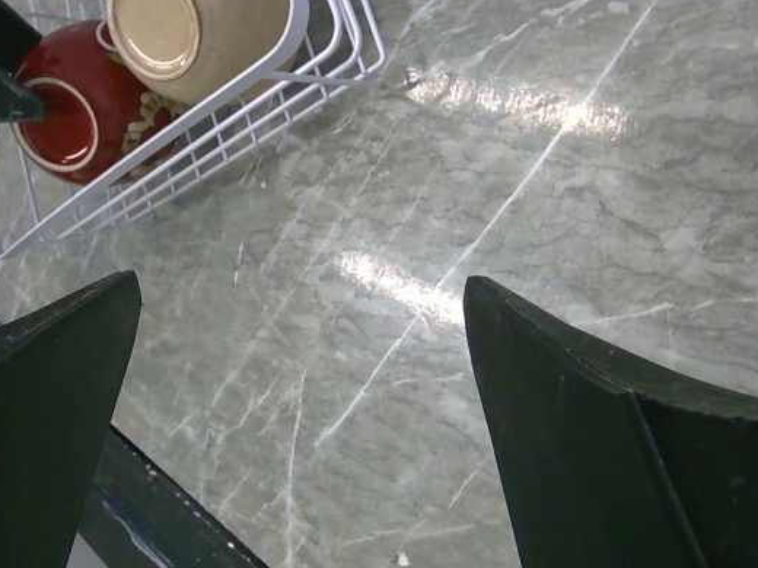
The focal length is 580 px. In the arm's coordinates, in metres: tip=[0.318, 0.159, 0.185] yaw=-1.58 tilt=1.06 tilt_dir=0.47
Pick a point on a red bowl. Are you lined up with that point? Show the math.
Red bowl: pixel (101, 112)
Where the gripper would land if lowered vertically: (530, 256)
Offset right in the image ≈ -0.224 m
Offset up in the image ≈ 0.083 m
Image right, in the arm's axes = (cos(yaw), sin(yaw)) = (cos(-1.58), sin(-1.58)) = (-0.009, -1.000)
Image up, in the arm's axes = (-sin(yaw), cos(yaw)) = (1.000, -0.009)
Move = offset right · image right + offset up · image up = -0.224 · (-0.009, -1.000) + 0.083 · (1.000, -0.009) = (0.085, 0.223) m
Target = tip + move = (0.318, 0.159) + (0.085, 0.223) = (0.403, 0.382) m
Distance to move = √(0.085² + 0.223²) = 0.239 m
Lined up (within 0.02 m)? 0.239 ≥ 0.02, so no
